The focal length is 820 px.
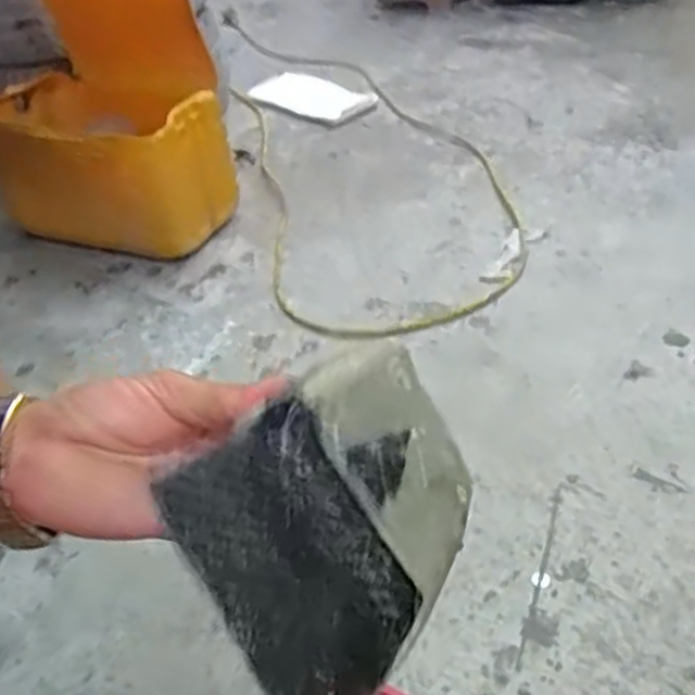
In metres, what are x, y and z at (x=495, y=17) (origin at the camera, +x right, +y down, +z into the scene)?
(0.481, -1.065, 2.670)

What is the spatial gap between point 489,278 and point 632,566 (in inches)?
24.39

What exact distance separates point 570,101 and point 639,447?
1.238m

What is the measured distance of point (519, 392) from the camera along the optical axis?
1114 mm

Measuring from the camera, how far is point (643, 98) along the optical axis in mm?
1953

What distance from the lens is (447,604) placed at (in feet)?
2.732

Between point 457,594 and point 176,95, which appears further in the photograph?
point 176,95

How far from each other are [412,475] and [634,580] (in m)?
0.613

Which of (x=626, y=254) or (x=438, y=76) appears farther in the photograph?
(x=438, y=76)

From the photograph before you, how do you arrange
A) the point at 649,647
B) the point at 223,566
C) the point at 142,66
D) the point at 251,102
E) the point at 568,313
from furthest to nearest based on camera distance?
1. the point at 251,102
2. the point at 142,66
3. the point at 568,313
4. the point at 649,647
5. the point at 223,566

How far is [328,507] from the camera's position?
12.34 inches

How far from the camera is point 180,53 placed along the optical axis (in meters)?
1.481

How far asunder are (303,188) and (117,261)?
17.34 inches

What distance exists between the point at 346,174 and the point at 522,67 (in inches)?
28.45

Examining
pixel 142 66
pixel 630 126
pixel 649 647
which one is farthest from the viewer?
pixel 630 126

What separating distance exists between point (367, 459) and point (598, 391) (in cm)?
86.2

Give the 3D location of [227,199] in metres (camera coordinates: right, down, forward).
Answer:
(-0.215, -0.265, 1.484)

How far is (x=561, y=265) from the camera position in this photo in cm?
136.5

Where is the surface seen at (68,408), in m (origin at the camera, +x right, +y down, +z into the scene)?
(-0.115, 0.026, 0.341)

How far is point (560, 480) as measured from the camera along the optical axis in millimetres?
953

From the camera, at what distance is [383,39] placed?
8.399ft

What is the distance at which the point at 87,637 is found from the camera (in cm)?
85.8

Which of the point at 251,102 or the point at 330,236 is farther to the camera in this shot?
the point at 251,102
